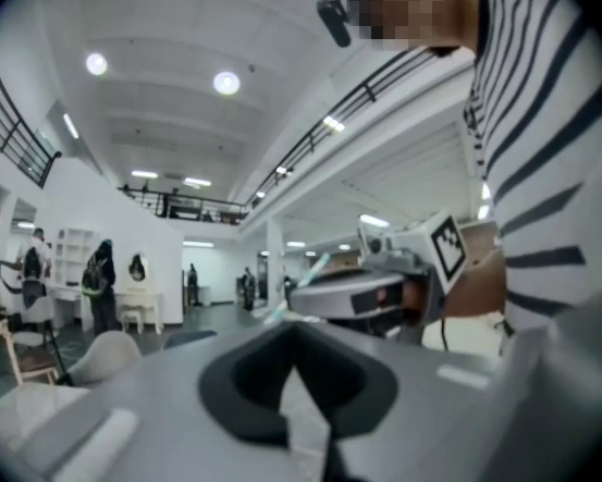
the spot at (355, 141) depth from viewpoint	1.7 m.
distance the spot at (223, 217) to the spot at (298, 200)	3.6 m.
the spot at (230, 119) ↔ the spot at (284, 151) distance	2.1 m.
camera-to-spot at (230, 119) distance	4.2 m.
